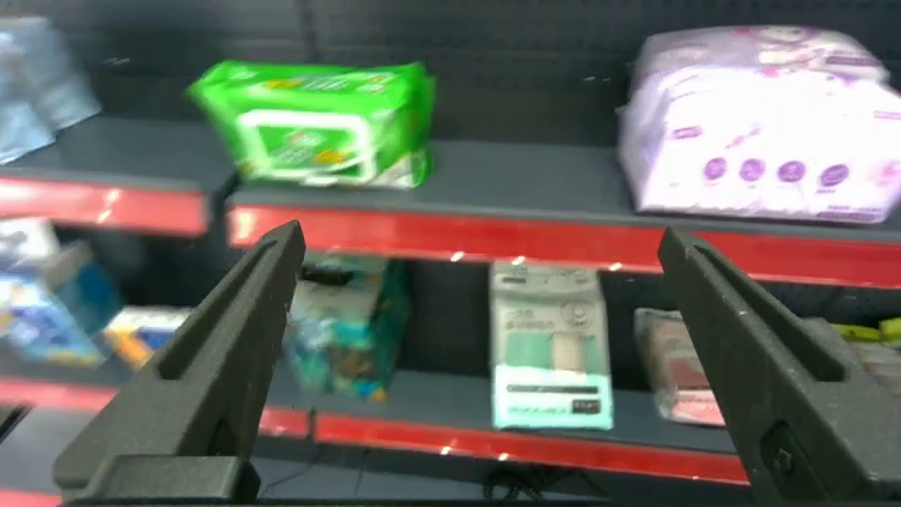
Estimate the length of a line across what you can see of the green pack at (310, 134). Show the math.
Real size ~ 11.0 cm
Opposite edges: (310, 185), (311, 66)
Size in the image = sqrt((311 - 310)**2 + (185 - 66)**2) = 119 px
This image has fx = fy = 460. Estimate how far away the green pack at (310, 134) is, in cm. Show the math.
Depth = focal length * real size / size in the image = 460 * 11.0 / 119 = 42.5 cm
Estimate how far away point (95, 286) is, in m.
0.722
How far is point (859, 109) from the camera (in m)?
0.357
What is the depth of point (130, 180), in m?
0.437
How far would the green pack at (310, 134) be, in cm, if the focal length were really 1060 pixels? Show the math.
Depth = focal length * real size / size in the image = 1060 * 11.0 / 119 = 98.0 cm
